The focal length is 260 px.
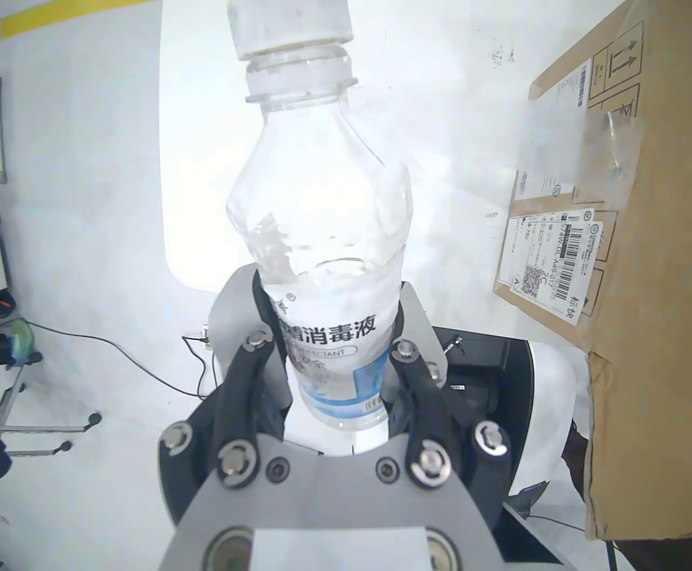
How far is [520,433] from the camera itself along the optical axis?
65.8cm

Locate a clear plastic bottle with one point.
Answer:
(319, 216)

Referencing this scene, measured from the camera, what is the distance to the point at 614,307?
5.98 inches

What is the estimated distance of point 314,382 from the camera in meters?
0.116

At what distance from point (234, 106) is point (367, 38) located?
0.566 ft

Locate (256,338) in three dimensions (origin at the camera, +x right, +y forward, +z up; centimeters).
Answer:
(-2.9, 9.4, -1.8)

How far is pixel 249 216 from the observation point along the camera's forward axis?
77 mm

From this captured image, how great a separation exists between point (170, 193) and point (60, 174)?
1.214 m

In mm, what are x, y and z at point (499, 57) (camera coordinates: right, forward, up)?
(175, 257, 248)

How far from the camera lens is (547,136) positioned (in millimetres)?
224

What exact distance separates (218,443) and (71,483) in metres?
2.622

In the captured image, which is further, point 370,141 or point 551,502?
point 551,502

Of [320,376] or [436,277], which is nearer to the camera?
[320,376]

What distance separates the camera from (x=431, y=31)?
0.853ft

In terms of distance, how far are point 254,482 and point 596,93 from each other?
0.948ft

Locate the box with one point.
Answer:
[621,270]

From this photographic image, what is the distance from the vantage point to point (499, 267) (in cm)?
30.9

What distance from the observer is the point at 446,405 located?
0.074 meters

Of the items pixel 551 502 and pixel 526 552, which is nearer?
pixel 526 552
